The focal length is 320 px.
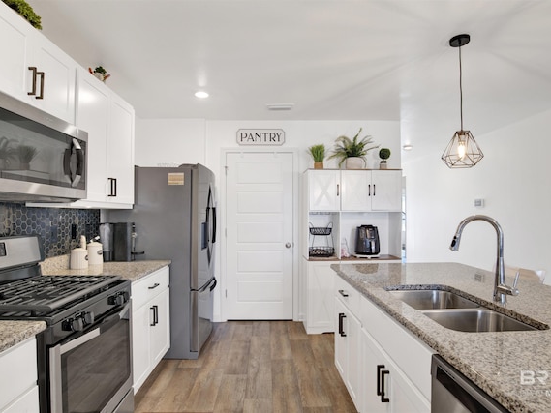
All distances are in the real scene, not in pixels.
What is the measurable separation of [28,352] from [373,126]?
3.84 metres

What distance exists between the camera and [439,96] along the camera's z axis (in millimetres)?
3126

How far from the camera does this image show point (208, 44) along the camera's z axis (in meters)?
2.14

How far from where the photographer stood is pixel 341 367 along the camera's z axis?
2.23m

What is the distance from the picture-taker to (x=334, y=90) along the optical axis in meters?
2.96

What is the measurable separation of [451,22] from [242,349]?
308 cm

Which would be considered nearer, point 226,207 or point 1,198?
point 1,198

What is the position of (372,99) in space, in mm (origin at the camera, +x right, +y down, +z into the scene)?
(976, -1083, 3195)

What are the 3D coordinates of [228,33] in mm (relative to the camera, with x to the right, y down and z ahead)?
(-302, -1103, 2017)

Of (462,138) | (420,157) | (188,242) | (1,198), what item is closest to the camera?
(1,198)

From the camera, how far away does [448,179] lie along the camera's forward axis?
222 inches

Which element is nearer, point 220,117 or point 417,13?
point 417,13

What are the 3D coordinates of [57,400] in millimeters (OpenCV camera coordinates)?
(-856, 765, 1244)

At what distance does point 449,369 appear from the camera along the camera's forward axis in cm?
93

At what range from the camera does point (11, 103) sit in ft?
4.35

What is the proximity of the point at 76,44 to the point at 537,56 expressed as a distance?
10.7ft

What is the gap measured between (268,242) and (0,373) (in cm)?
302

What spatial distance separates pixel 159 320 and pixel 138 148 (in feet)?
7.28

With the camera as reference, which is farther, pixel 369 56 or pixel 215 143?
pixel 215 143

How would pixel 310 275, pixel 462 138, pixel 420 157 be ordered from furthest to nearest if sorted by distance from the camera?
pixel 420 157
pixel 310 275
pixel 462 138

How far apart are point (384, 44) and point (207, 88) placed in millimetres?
1566

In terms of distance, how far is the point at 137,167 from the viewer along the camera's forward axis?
9.35ft

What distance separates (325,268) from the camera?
3.51 m
